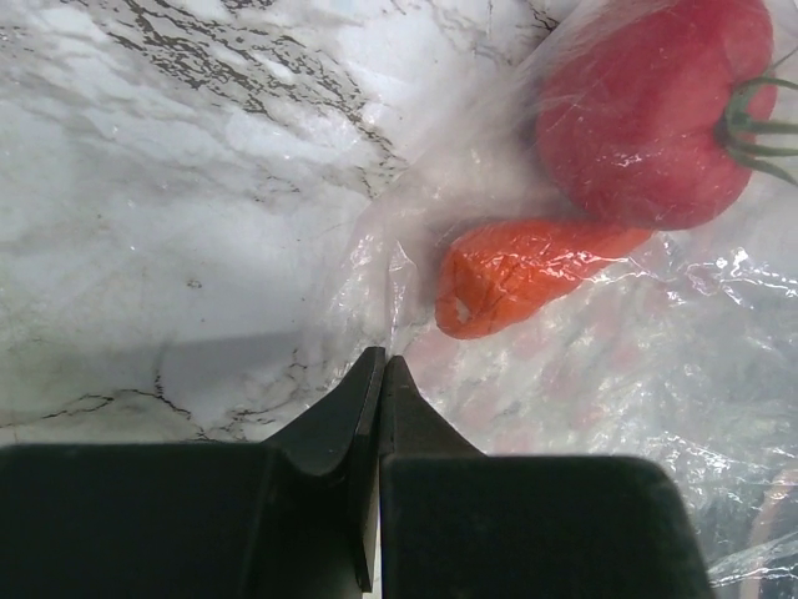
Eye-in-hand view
Query: Camera distance of the round red plastic tomato? Give it in m. A rough figure will do.
Result: 0.15m
Query: Does the width of the orange plastic carrot exceed 0.01m? Reply YES or NO.
Result: YES
Query: depth of the orange plastic carrot
Give it in m. A rough figure will do.
Result: 0.16m
